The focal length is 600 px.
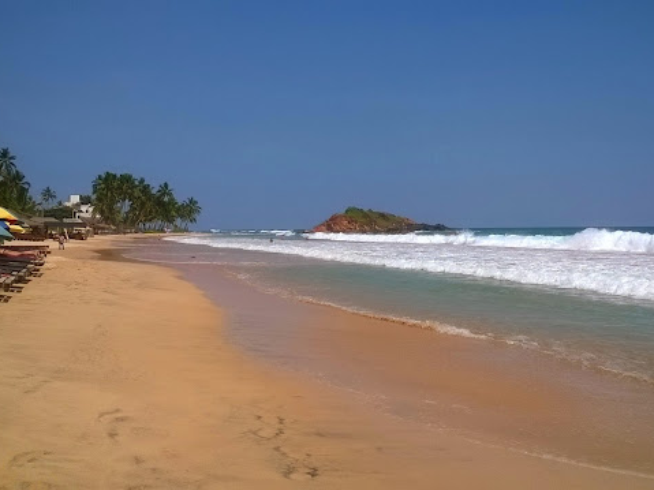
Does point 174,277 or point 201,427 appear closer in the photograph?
point 201,427

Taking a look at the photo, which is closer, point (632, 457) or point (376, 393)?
point (632, 457)

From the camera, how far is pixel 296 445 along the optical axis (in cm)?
418

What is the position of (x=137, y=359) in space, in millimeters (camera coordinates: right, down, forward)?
(-2111, 1277, 6700)

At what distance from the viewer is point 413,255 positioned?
3049 centimetres

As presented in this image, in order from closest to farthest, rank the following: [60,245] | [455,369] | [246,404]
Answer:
[246,404] → [455,369] → [60,245]

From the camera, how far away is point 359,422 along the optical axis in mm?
4819

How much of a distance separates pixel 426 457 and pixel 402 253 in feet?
99.5

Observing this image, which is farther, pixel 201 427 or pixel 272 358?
pixel 272 358

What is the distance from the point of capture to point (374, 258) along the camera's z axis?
2933 centimetres

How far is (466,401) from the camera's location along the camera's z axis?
562 centimetres

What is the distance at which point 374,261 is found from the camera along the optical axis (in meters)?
27.3

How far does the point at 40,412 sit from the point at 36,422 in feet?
0.78

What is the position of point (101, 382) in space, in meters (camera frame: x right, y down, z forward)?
(-2.05, 1.26, 5.49)

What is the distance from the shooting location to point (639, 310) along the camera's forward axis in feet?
37.4

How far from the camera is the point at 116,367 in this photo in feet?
20.3

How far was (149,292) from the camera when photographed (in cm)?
1412

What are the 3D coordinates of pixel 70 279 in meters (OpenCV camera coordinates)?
(-6.74, 0.90, 15.83)

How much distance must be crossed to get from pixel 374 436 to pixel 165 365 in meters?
2.93

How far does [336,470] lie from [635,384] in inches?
158

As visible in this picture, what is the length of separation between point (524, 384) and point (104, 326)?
5.85m

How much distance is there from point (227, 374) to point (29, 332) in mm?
3187

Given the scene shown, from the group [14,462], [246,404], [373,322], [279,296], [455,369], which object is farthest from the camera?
[279,296]
